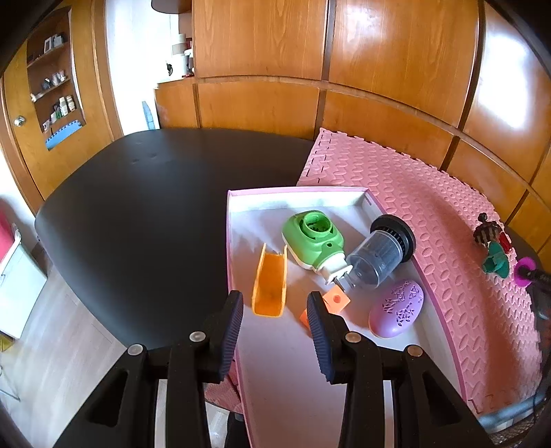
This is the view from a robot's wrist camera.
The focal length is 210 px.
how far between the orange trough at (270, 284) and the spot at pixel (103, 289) 24.3 centimetres
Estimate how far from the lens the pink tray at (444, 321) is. 14.4 centimetres
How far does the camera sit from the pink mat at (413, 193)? 33.7 centimetres
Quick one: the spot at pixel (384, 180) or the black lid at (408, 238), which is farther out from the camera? The spot at pixel (384, 180)
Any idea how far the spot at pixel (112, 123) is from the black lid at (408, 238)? 202.2 centimetres
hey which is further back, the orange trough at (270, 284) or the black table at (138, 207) The black table
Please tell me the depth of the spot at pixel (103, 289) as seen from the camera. 21.9 centimetres
